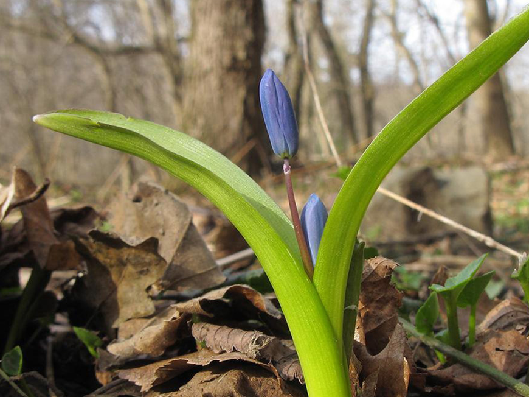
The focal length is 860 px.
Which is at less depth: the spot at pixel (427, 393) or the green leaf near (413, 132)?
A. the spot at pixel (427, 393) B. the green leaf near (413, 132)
B
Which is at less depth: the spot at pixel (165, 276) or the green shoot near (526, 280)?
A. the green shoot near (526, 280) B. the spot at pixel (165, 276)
A
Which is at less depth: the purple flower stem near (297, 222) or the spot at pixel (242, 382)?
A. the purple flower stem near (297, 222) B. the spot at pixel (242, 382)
A
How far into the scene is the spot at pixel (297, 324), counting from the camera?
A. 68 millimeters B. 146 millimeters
B
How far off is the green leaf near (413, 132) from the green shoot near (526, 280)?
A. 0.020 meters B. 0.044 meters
B
